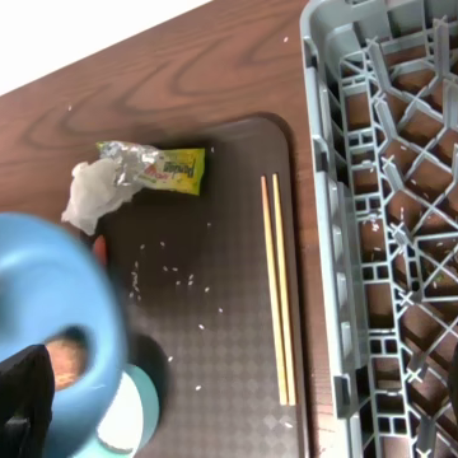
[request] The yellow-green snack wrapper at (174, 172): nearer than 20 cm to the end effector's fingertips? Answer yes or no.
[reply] no
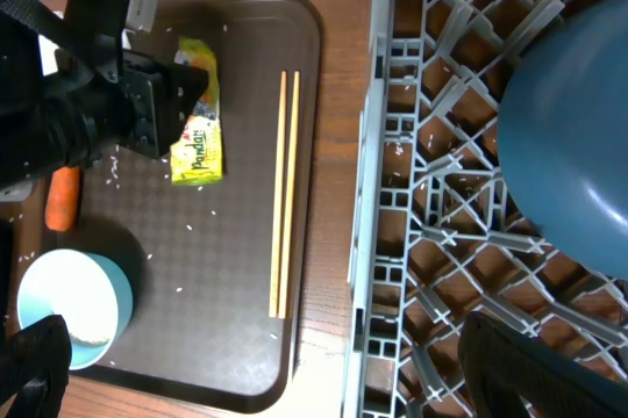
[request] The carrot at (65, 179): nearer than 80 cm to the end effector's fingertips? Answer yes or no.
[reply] yes
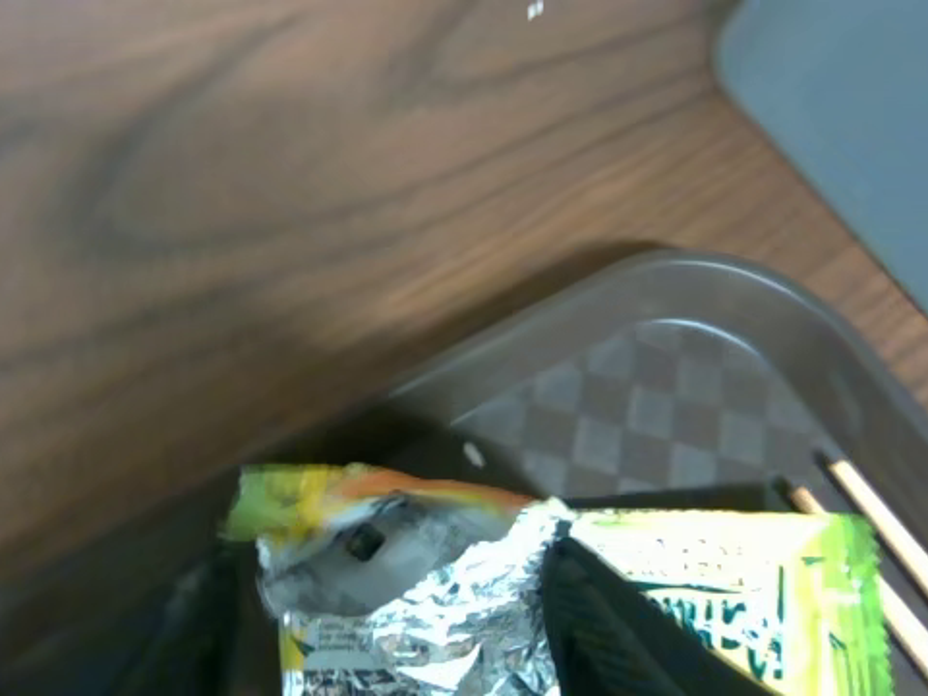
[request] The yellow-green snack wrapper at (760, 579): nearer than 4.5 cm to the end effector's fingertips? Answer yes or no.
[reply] no
